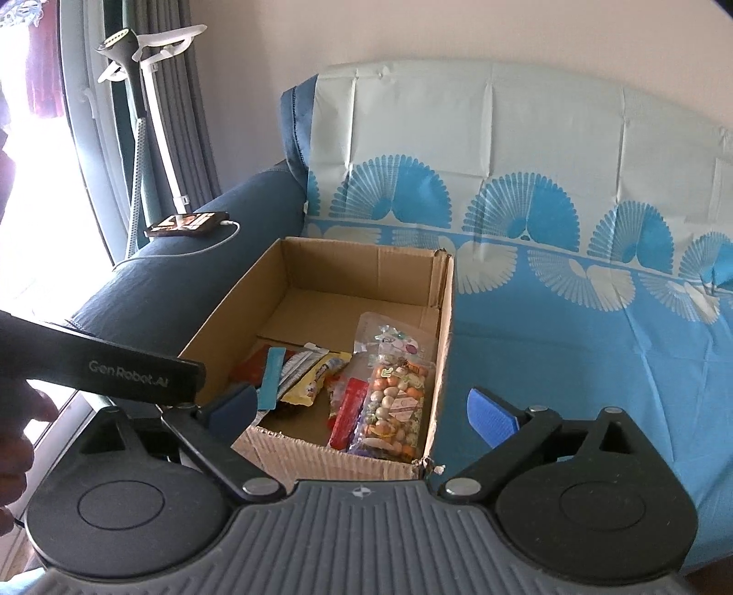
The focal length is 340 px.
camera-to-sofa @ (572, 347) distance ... 488 millimetres.
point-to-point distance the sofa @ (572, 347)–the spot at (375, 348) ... 333 millimetres.
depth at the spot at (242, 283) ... 460 millimetres.
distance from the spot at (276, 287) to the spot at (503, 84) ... 626 millimetres.
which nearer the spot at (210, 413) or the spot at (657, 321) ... The spot at (210, 413).
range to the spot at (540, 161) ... 619 millimetres.
